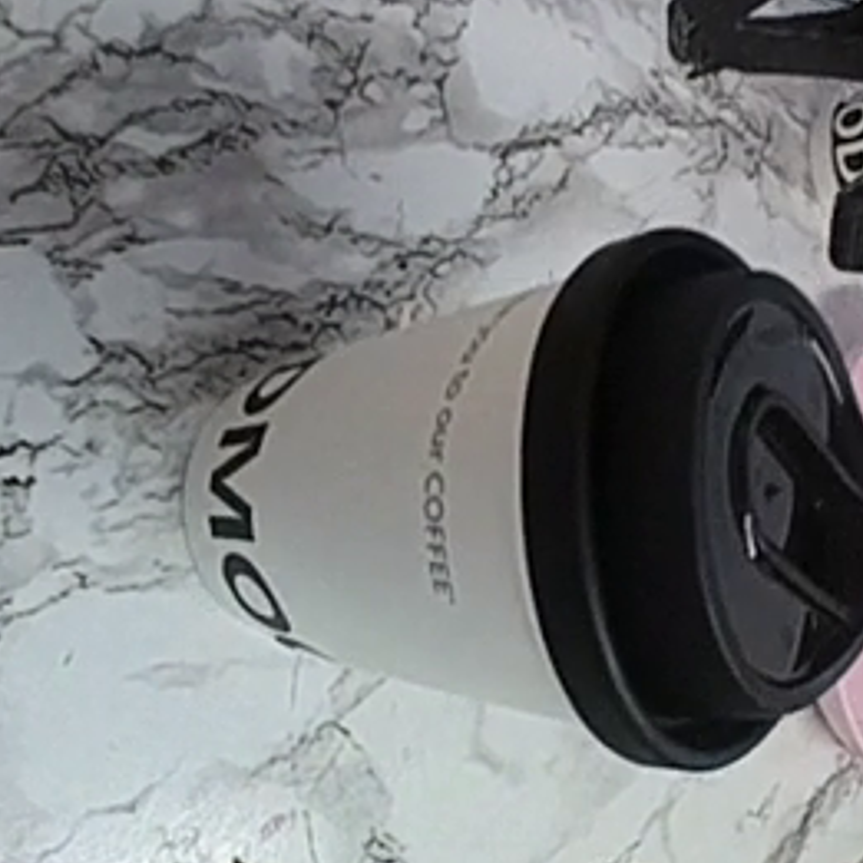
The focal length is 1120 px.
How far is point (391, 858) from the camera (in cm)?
26.3
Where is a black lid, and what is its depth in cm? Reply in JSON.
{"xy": [709, 514], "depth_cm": 14.9}
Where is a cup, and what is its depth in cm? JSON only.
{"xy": [590, 504], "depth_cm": 15.0}
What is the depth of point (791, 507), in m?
0.171
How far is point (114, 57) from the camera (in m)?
0.234
